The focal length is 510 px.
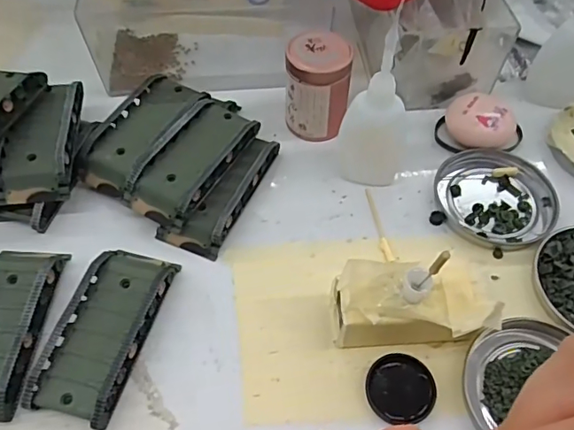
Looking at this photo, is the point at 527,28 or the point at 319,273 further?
the point at 527,28

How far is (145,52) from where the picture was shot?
42.6 cm

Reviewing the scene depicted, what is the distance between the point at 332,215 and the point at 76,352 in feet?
0.562

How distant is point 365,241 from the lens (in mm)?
326

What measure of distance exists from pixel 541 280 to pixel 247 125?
0.210 m

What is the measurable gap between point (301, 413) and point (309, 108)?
19.8 centimetres

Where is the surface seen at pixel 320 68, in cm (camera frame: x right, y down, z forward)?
(2.2, -9.5, 33.4)

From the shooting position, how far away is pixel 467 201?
342mm

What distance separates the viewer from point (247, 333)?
0.291 m

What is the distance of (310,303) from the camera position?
0.301 m

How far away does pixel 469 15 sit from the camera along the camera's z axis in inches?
16.72

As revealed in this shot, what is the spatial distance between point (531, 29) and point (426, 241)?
0.823ft

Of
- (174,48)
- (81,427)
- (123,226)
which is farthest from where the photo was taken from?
(174,48)

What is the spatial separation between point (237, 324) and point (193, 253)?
0.056 meters

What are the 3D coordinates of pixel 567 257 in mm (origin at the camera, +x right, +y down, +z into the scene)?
(171, 26, 309)

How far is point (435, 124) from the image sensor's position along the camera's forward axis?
0.385 m

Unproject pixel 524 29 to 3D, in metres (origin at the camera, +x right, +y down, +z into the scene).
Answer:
(0.210, -0.164, 0.447)

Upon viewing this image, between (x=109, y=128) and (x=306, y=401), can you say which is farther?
(x=109, y=128)

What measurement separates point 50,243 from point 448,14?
35.8 centimetres

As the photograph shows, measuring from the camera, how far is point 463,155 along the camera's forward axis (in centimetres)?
36.0

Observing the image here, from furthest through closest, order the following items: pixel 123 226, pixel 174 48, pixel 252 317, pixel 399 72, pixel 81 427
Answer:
pixel 174 48 > pixel 399 72 > pixel 123 226 > pixel 252 317 > pixel 81 427

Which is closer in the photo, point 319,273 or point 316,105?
point 319,273

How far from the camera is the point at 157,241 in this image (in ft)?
1.073
